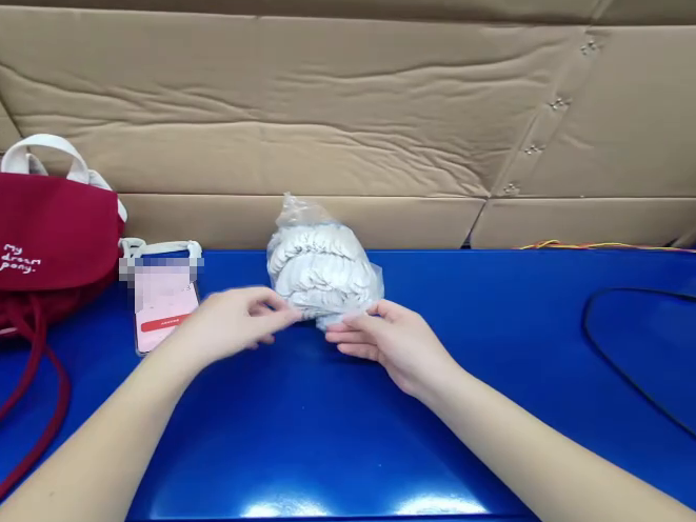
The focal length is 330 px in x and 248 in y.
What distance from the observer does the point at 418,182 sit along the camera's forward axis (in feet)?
1.653

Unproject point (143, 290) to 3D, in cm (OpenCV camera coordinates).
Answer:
(-26.7, 5.4, 40.4)

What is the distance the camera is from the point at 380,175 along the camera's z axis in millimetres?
480

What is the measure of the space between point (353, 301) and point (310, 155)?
0.851 feet

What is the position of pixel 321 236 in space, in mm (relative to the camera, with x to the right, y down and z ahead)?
(-33, -40, 404)

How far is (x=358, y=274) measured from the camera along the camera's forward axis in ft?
1.243

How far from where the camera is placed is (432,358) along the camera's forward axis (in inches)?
12.30

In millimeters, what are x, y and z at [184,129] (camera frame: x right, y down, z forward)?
(-209, -225, 374)

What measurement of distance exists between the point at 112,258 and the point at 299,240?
0.224 meters

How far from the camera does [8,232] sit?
28.6 cm

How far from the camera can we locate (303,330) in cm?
39.1

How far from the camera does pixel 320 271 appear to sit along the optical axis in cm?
37.1

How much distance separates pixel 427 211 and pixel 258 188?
0.270 meters

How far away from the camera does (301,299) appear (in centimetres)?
37.4

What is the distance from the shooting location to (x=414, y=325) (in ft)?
1.136
